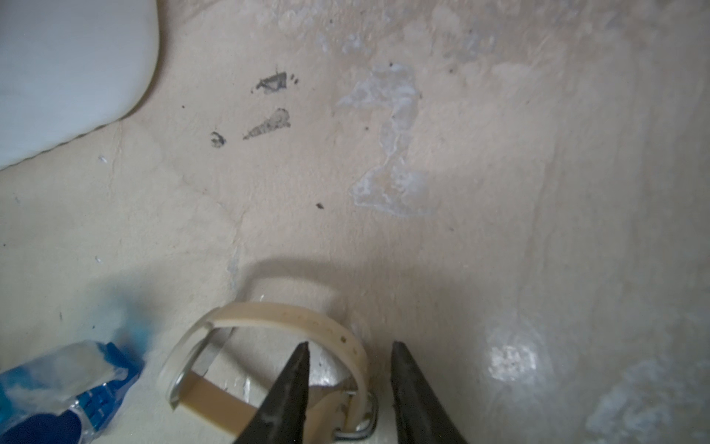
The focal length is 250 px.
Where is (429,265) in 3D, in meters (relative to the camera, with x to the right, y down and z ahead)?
(0.032, 0.017, 0.100)

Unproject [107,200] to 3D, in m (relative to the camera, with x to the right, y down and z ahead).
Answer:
(-0.142, -0.010, 0.145)

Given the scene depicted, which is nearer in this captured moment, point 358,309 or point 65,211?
point 358,309

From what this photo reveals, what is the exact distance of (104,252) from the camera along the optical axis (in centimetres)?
14.4

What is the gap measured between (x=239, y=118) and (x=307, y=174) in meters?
0.046

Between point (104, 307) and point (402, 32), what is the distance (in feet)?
0.680

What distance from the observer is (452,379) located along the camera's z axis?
0.097m

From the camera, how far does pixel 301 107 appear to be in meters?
0.116

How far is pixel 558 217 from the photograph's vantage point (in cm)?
9.0

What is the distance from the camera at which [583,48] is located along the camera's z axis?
0.089 meters

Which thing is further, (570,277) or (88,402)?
(88,402)

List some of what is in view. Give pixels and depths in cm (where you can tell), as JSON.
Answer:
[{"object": "blue watch", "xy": [57, 384], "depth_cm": 9.8}, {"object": "cream watch", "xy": [287, 313]}]

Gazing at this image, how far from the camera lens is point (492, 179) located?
95 millimetres

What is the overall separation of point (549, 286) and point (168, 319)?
17.5 cm

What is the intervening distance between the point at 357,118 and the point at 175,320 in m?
0.133

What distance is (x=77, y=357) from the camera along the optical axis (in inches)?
4.17

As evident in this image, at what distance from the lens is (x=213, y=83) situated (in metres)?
0.128
